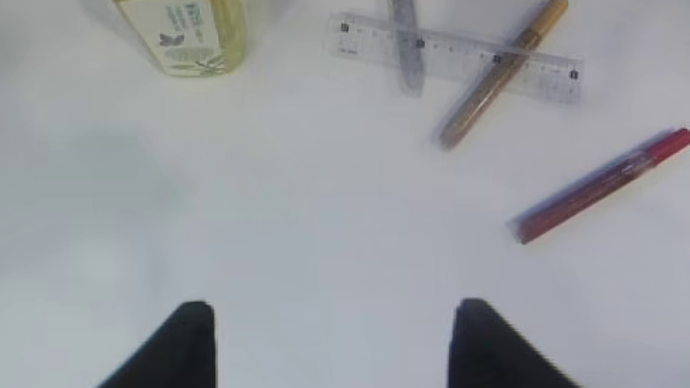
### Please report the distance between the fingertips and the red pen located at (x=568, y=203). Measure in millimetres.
The gap is 351 mm.

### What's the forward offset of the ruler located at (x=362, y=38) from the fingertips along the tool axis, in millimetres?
Around 360 mm to go.

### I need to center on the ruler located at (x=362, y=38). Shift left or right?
Right, I think.

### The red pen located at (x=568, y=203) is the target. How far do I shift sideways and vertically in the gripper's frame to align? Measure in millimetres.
Move the gripper 151 mm to the right and 106 mm down.

